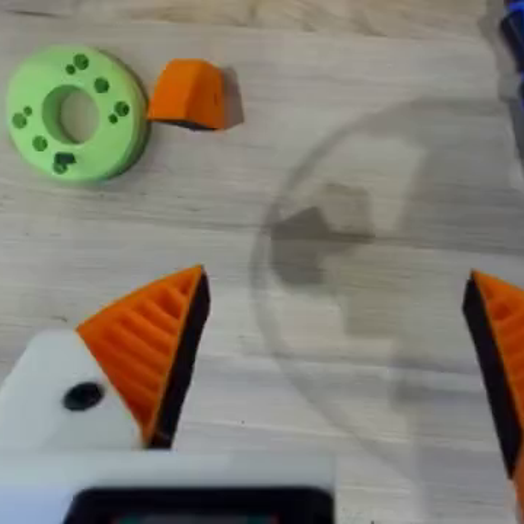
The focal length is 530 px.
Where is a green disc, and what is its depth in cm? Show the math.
Pixel: (70, 67)
Opposite edges: (76, 47), (76, 181)
Span in the image = 181 - 47 = 134 px
Actual span ≈ 8.5 cm
Distance from the camera = focal length * actual span / span in the image = 530 * 8.5 / 134 = 33.6 cm
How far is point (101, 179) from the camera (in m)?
0.374
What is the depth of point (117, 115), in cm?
34.8
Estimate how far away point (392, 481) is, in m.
0.401
